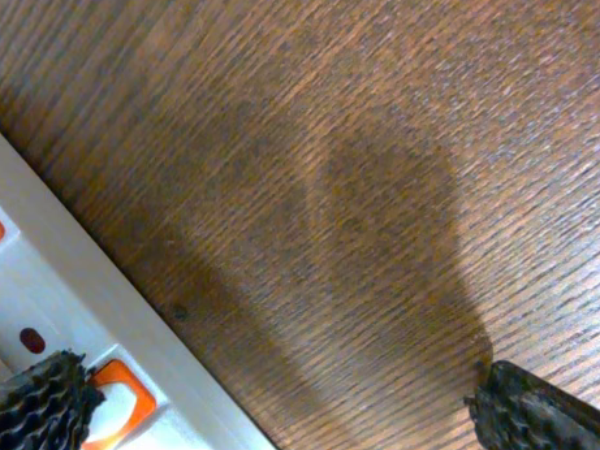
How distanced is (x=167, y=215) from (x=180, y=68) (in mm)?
37

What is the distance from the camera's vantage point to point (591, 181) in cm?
8.7

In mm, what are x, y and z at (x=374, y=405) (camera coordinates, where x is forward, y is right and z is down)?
(111, 19, 47)

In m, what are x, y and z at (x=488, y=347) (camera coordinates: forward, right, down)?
(0.100, 0.044, 0.029)

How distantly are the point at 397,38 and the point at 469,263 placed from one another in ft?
0.17

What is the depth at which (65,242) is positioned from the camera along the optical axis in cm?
10.6

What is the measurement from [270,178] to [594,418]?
3.00 inches

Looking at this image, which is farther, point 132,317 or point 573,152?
point 132,317

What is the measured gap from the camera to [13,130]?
0.12 metres

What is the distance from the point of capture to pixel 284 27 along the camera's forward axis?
9.4 centimetres

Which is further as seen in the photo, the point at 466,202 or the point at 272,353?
the point at 272,353

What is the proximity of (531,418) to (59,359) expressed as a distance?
0.312 ft

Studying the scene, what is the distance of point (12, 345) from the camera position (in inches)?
3.83

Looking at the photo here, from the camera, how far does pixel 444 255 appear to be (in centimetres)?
9.8

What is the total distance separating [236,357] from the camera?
11.7cm

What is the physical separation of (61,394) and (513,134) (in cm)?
10.7

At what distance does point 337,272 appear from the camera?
0.343 feet

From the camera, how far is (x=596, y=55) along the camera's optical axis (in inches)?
3.24

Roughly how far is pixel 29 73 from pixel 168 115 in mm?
42

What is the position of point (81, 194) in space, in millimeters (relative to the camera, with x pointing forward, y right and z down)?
(115, -61, -9)

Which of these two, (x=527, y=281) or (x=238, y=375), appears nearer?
(x=527, y=281)
